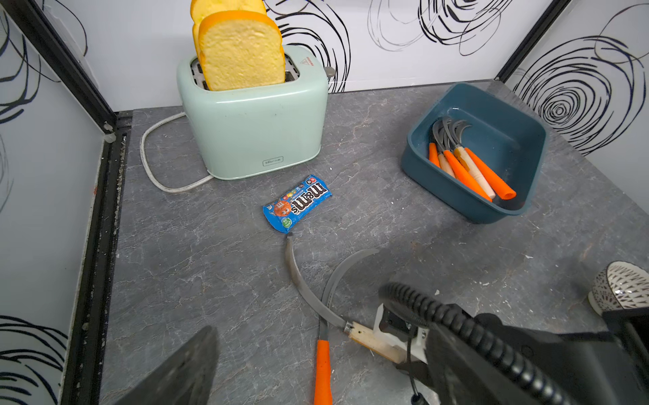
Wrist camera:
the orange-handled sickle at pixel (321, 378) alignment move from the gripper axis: 0.1 cm to the left and 22.7 cm down
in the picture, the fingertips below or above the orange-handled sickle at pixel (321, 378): above
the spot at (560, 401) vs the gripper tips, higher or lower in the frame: lower
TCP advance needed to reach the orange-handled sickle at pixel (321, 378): 10.1 cm
